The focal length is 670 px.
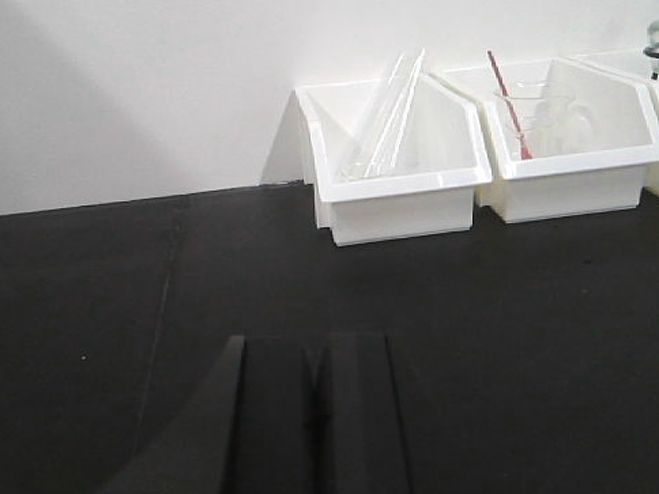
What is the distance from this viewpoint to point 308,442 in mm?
85

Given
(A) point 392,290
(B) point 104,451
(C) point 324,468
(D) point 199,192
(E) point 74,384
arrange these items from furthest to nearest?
1. (D) point 199,192
2. (A) point 392,290
3. (E) point 74,384
4. (B) point 104,451
5. (C) point 324,468

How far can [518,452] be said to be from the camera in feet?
1.261

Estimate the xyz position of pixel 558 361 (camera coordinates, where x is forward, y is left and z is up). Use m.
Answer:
(0.454, -0.152, -0.075)

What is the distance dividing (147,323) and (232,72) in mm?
343

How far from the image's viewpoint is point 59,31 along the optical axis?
0.719 meters

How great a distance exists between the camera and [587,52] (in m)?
0.807

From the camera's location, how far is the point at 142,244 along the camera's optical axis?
0.683 metres

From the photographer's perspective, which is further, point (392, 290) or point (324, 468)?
point (392, 290)

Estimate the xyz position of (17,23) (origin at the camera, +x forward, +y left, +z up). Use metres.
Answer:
(0.709, 0.337, 0.241)

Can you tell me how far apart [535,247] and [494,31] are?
0.311m

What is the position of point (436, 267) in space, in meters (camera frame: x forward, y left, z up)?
(0.584, -0.093, -0.017)

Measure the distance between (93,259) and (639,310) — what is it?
0.487 m

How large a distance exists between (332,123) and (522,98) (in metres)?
0.225

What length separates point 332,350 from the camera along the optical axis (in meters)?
0.109

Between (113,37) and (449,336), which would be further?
(113,37)

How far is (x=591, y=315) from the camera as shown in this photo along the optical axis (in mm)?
499

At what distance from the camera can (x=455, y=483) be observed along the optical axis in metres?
0.363

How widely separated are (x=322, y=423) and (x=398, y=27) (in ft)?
2.402

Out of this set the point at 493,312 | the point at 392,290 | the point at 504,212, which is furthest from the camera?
the point at 504,212

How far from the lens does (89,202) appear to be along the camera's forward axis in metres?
0.803

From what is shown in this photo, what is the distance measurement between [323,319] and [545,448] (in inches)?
7.66

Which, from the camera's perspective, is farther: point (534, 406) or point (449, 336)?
point (449, 336)
